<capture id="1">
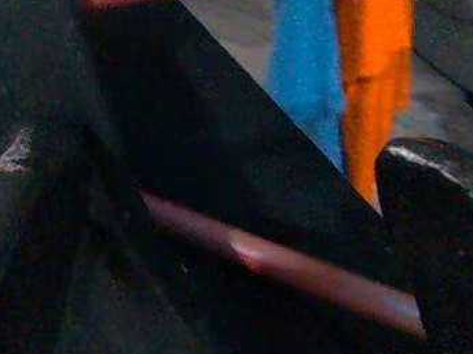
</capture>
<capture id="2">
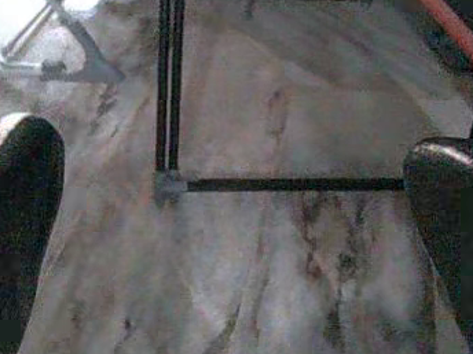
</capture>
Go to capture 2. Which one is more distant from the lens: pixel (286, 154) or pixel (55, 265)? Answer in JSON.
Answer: {"result": "pixel (286, 154)"}
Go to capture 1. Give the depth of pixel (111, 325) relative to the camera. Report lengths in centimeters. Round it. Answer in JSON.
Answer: {"result_cm": 11}
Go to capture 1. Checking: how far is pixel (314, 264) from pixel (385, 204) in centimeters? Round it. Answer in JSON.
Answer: {"result_cm": 2}
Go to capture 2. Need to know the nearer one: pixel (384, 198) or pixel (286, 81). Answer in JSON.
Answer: {"result": "pixel (384, 198)"}
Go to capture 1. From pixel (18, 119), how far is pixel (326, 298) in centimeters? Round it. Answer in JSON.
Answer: {"result_cm": 6}
